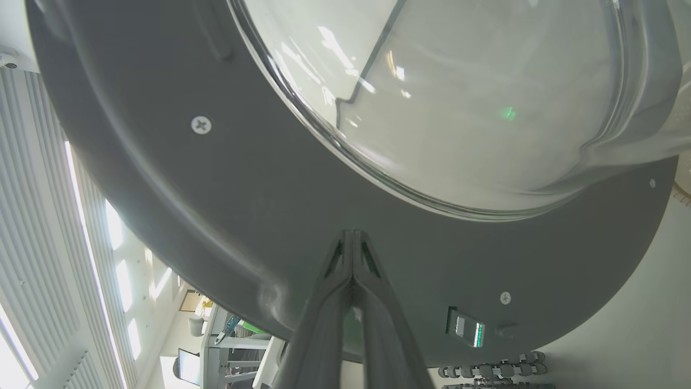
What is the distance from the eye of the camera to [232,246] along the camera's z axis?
99 millimetres

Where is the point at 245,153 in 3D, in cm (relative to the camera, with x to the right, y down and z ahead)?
(-3.8, -2.4, 10.2)

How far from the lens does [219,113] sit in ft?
0.32

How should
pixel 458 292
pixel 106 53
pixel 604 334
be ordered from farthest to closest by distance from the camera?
pixel 604 334, pixel 458 292, pixel 106 53

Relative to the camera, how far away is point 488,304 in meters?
0.12

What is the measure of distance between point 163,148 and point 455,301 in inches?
5.21

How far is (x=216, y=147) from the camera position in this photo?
0.10 meters

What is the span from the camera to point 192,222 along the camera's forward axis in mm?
95

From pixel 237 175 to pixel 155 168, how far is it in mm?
27

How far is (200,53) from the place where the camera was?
3.76 inches

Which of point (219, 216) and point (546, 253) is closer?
point (219, 216)

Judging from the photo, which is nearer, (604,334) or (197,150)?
(197,150)

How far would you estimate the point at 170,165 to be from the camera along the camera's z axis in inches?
3.73

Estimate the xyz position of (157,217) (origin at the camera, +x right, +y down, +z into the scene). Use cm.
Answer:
(-6.6, 0.1, 9.4)

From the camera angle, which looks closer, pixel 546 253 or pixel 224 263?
pixel 224 263

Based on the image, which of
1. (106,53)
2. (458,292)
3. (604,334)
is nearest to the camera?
(106,53)

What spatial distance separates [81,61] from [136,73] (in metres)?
0.02

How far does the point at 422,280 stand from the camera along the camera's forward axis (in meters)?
0.12

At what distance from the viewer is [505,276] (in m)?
0.12

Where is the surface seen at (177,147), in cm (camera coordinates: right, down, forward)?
(-5.9, -2.4, 9.3)

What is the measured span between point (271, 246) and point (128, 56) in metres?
0.08
